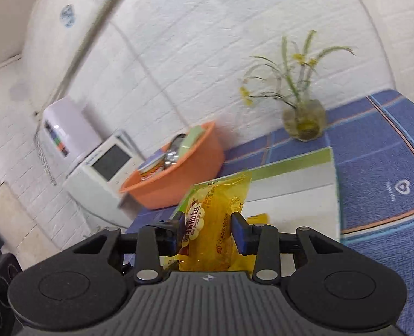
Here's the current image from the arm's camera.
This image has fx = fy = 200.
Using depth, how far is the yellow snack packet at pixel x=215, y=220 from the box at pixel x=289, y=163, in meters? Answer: 0.207
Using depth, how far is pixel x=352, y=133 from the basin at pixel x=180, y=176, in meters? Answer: 0.390
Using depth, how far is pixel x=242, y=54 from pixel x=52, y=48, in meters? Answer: 0.924
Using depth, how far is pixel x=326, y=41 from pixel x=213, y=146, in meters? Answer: 0.418
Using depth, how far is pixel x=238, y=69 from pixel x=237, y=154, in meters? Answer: 0.244
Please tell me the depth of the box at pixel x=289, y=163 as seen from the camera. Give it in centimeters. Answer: 29.1
